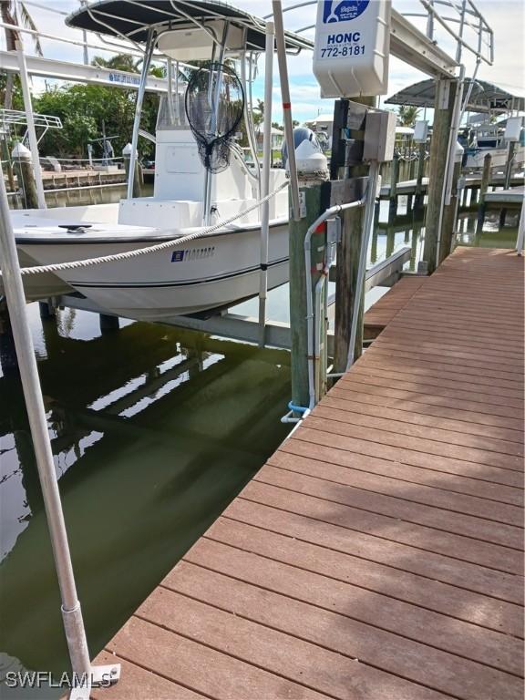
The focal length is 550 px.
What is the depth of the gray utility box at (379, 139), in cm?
376.2
